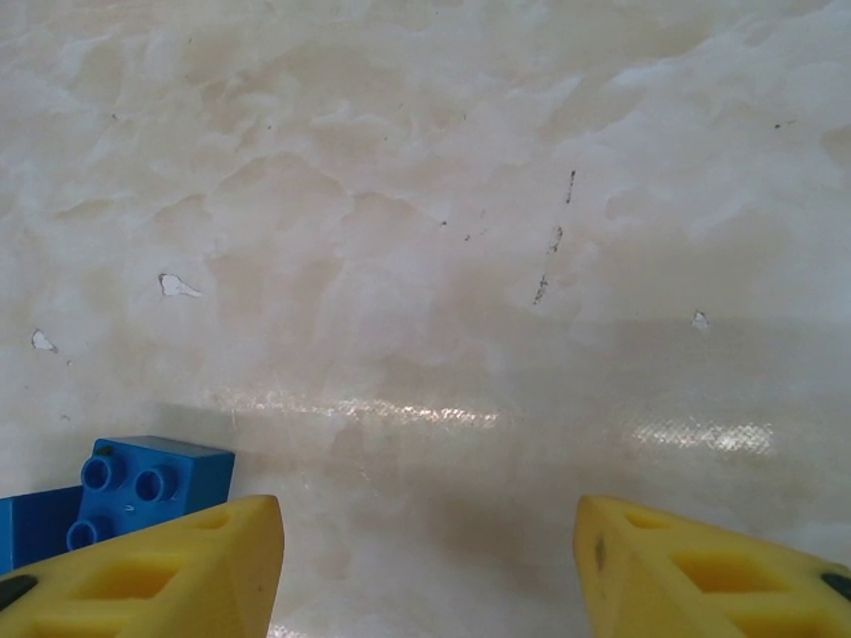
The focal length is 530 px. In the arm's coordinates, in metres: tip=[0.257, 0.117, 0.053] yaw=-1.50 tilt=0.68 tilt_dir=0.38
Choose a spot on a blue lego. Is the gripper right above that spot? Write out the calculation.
Blue lego: at (36, 519)
Spot straight below the gripper: (468, 492)
Offset right in the picture ≈ -0.108 m
Offset up in the picture ≈ -0.005 m
Picture right, in the arm's axes = (cos(yaw), sin(yaw)) = (cos(-1.50), sin(-1.50)) = (0.071, -0.997)
Picture up, in the arm's axes = (-sin(yaw), cos(yaw)) = (0.997, 0.071)
Move = offset right * picture right + offset up * picture up = -0.108 * (0.071, -0.997) + (-0.005) * (0.997, 0.071) = (-0.013, 0.107) m
New position = tip + move = (0.257, 0.117) + (-0.013, 0.107) = (0.244, 0.224) m
Length of the move = sqrt((-0.013)^2 + 0.107^2) = 0.108 m
Lined up (within 0.02 m)? 0.108 >= 0.02, so no
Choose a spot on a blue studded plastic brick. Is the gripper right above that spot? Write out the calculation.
Blue studded plastic brick: at (142, 481)
Spot straight below the gripper: (468, 492)
Offset right in the picture ≈ -0.080 m
Offset up in the picture ≈ 0.004 m
Picture right, in the arm's axes = (cos(yaw), sin(yaw)) = (cos(-1.50), sin(-1.50)) = (0.071, -0.997)
Picture up, in the arm's axes = (-sin(yaw), cos(yaw)) = (0.997, 0.071)
Move = offset right * picture right + offset up * picture up = -0.080 * (0.071, -0.997) + 0.004 * (0.997, 0.071) = (-0.002, 0.080) m
New position = tip + move = (0.257, 0.117) + (-0.002, 0.080) = (0.255, 0.197) m
Length of the move = sqrt((-0.002)^2 + 0.080^2) = 0.080 m
Lined up (within 0.02 m)? 0.080 >= 0.02, so no
